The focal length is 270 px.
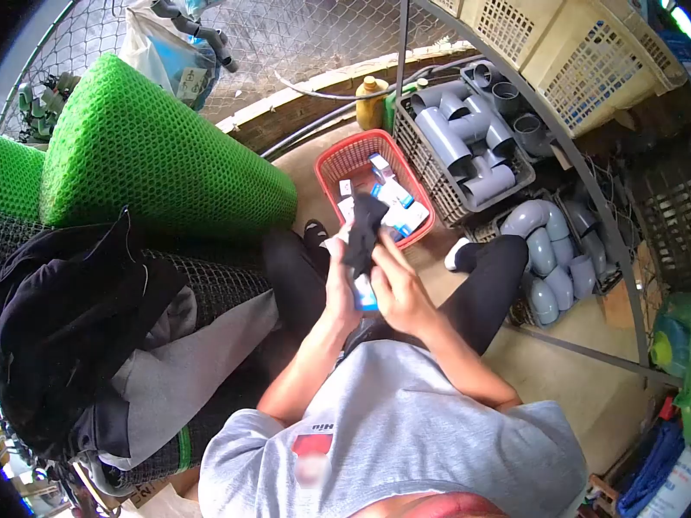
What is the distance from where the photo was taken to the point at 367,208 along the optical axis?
38.1 cm

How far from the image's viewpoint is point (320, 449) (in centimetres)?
21.5

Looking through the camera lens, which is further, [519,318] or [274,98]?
[274,98]

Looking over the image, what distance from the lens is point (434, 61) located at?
0.98 meters

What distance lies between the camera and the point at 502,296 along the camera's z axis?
55.5 cm

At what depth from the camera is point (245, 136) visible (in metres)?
1.14

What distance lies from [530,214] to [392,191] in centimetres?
52.6

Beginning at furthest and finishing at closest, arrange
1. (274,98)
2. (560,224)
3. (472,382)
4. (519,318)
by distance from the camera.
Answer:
(274,98), (519,318), (560,224), (472,382)

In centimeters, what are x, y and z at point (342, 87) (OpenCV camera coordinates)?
(-2.4, -78.8, 104.6)

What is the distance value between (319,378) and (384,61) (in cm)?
129.7

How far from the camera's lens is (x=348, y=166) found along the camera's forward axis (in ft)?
3.68

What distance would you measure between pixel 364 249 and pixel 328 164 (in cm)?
76.7

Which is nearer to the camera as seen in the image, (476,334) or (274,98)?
(476,334)

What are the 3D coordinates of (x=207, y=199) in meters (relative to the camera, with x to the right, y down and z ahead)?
(-0.397, -0.170, 0.676)

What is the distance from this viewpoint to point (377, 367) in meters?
0.40

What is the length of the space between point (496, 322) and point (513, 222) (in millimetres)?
426

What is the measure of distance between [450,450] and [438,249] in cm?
97.7

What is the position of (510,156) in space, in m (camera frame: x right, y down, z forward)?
(0.587, -0.373, 0.771)

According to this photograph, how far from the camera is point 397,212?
0.94 m

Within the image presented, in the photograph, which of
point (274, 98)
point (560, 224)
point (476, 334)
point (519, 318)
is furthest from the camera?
point (274, 98)

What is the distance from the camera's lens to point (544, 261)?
2.468 ft

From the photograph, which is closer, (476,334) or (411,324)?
(411,324)

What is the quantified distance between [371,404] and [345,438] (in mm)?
90
